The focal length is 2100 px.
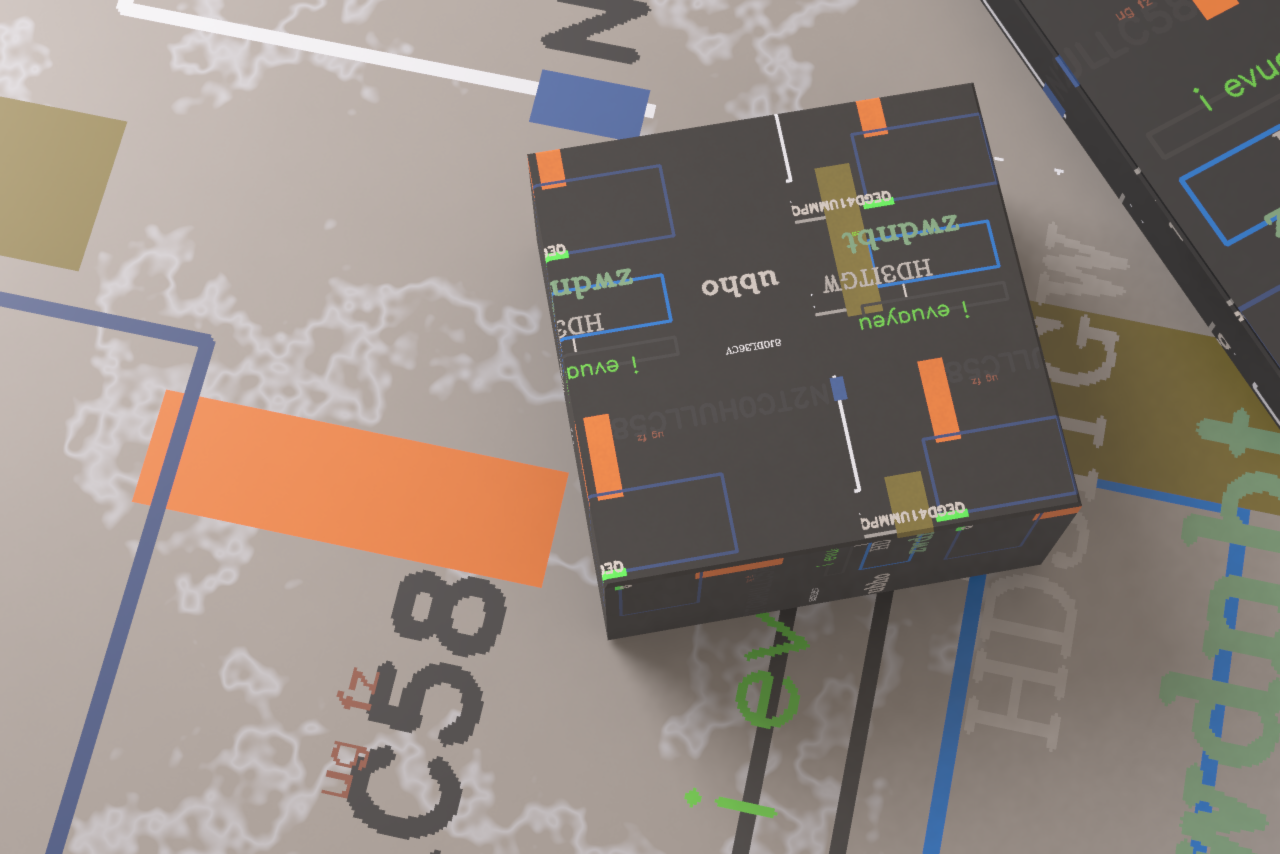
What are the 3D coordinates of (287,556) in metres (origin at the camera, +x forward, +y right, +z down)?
(0.479, -0.080, 0.029)

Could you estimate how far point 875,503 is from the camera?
0.432 metres

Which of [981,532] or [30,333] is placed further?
[30,333]

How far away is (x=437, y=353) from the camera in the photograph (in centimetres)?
49.5

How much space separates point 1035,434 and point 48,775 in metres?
0.227

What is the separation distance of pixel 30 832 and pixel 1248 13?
339 millimetres

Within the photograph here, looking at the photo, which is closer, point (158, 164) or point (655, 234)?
point (655, 234)

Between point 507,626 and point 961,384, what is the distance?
0.116m

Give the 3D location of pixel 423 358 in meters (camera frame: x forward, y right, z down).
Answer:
(0.494, -0.051, -0.016)

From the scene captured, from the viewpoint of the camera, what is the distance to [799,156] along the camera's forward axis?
18.02 inches

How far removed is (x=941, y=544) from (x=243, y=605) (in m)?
0.157

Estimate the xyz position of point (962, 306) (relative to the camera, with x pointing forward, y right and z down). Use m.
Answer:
(0.446, 0.068, -0.026)

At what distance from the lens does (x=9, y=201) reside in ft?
1.663

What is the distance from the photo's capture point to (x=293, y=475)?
48.5 cm

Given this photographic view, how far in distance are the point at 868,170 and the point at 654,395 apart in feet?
0.229

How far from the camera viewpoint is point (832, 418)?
438mm

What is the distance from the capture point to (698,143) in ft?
1.505

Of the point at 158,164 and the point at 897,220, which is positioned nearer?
the point at 897,220

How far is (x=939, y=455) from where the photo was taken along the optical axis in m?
0.436

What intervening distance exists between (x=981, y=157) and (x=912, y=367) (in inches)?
2.03

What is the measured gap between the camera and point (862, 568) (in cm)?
45.0
